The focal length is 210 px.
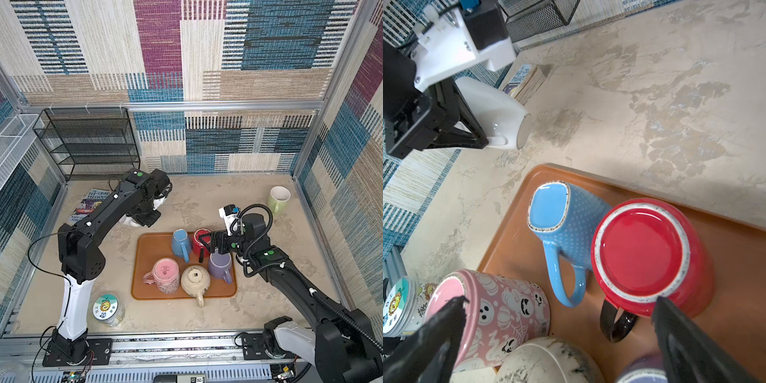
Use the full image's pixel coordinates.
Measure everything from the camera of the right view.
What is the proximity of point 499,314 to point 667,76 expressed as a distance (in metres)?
0.37

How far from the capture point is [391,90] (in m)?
0.16

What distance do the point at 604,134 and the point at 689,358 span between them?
12.30 inches

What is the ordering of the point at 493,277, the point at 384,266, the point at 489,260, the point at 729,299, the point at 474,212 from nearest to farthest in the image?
the point at 729,299 < the point at 493,277 < the point at 489,260 < the point at 474,212 < the point at 384,266

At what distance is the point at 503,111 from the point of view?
0.925ft

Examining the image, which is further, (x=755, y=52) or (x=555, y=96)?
(x=555, y=96)

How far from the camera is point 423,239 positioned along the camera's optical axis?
54.6cm

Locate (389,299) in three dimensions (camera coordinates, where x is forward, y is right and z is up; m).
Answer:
(0.341, -0.312, -0.171)

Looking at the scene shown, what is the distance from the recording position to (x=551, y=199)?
20.8 centimetres

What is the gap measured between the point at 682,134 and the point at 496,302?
11.15 inches

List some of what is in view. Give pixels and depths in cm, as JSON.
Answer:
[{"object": "white mug", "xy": [495, 112], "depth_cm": 27.8}]

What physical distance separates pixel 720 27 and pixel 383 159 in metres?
0.80

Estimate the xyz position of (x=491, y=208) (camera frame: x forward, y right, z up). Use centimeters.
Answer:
(44.1, -17.6, -3.3)

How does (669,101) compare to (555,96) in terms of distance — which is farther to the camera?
(555,96)

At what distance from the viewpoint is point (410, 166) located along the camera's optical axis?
619 mm

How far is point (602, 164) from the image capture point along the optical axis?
1.090ft

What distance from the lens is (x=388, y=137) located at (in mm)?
182

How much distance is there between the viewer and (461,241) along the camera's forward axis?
450 millimetres
